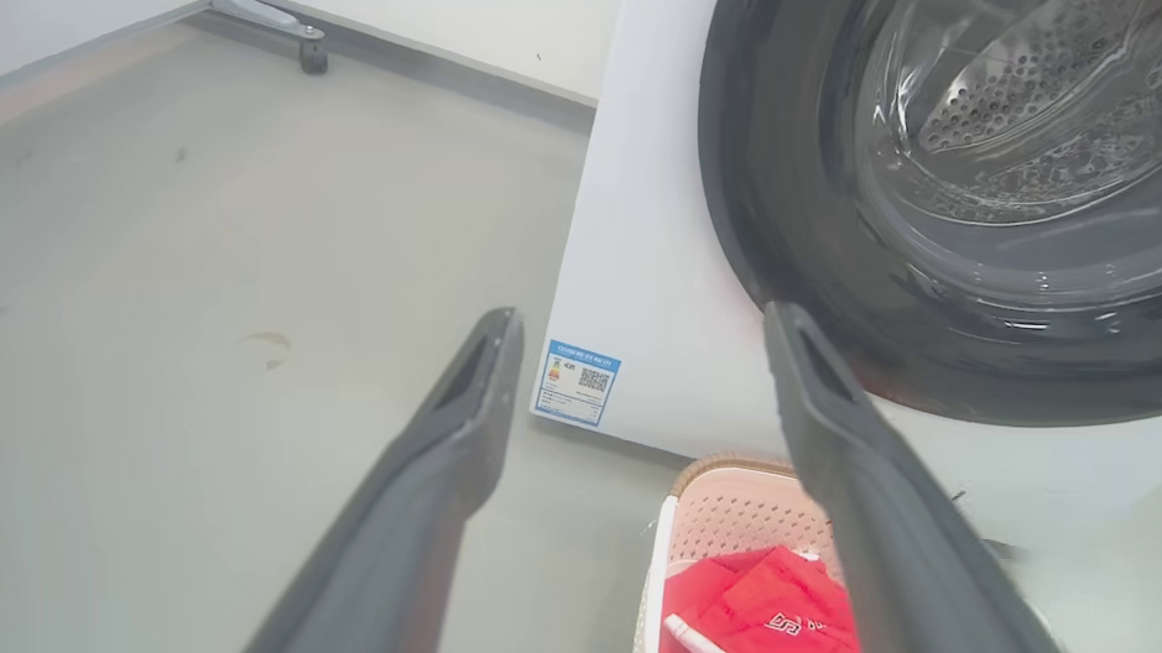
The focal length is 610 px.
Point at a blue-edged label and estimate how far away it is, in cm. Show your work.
Pixel: (581, 371)
Opposite edges: (542, 375), (607, 394)
Span in the image = √((607 − 542)² + (394 − 375)²) = 68 px
Actual span ≈ 6.7 cm
Distance from the camera = focal length × actual span / span in the image = 610 × 6.7 / 68 = 60.1 cm
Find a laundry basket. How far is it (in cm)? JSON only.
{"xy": [739, 507], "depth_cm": 53.1}
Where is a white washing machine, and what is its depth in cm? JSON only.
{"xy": [1020, 118], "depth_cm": 39.8}
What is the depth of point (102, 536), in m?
0.47
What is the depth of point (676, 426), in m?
0.61
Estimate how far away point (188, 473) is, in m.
0.53
